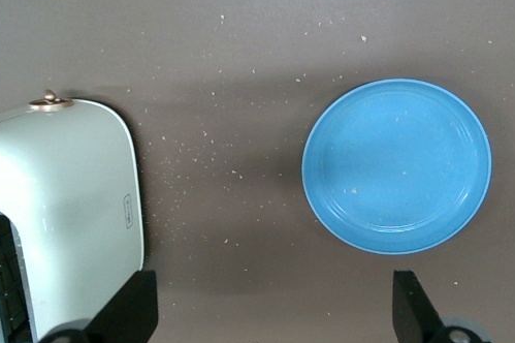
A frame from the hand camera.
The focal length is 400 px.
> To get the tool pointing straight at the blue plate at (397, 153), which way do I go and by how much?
4.5 inches to the right, 0.4 inches up.
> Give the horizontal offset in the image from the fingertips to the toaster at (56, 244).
7.4 inches to the left.
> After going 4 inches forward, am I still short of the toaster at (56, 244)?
Yes.
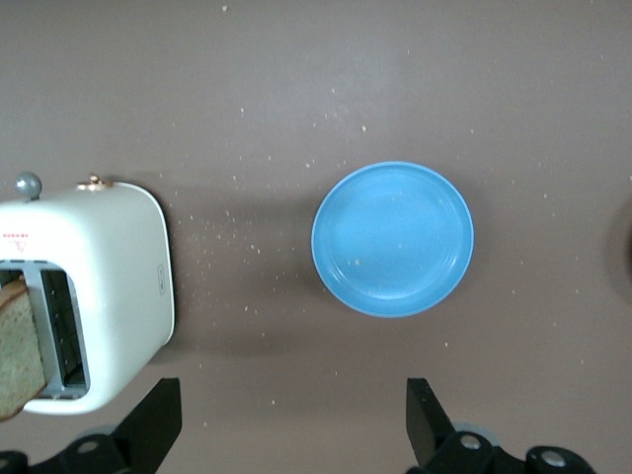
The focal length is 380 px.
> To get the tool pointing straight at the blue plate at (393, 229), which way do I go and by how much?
4.1 inches to the right, 1.9 inches up.
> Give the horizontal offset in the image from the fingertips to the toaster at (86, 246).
8.1 inches to the left.
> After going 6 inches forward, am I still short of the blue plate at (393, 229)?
Yes.
